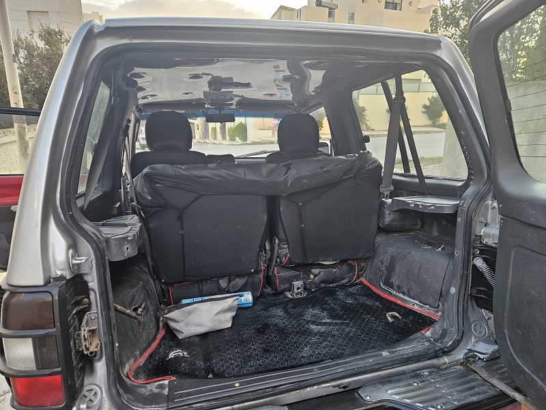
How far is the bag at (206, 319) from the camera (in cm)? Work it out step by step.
Endpoints: (163, 316), (238, 299)
Actual size: about 32.0 cm
Size in pixels = sqrt((238 - 163)^2 + (316 - 299)^2) = 77 px
Focal length: about 360 px
Depth = focal length * actual size / size in pixels = 360 * 32.0 / 77 = 149.6 cm
